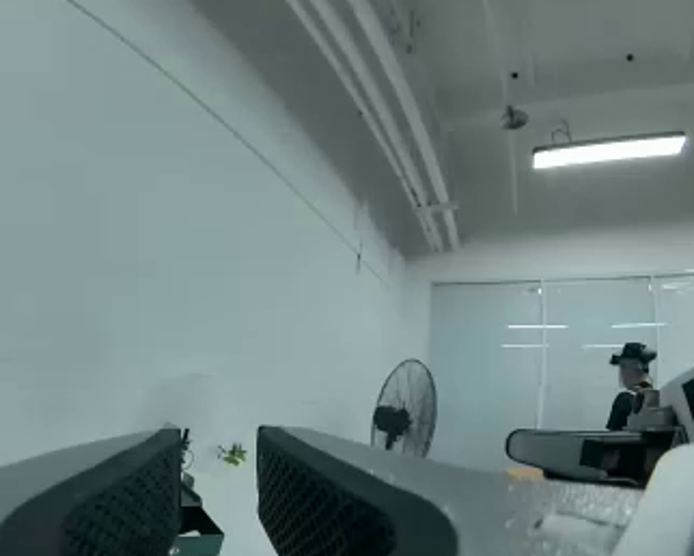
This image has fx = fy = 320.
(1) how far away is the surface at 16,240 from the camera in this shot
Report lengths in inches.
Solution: roughly 20.9 inches
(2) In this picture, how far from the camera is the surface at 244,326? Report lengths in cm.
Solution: roughly 139.3 centimeters
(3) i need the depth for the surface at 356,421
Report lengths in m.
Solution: roughly 2.674 meters
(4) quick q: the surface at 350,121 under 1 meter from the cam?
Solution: no
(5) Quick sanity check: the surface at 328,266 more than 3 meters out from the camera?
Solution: no
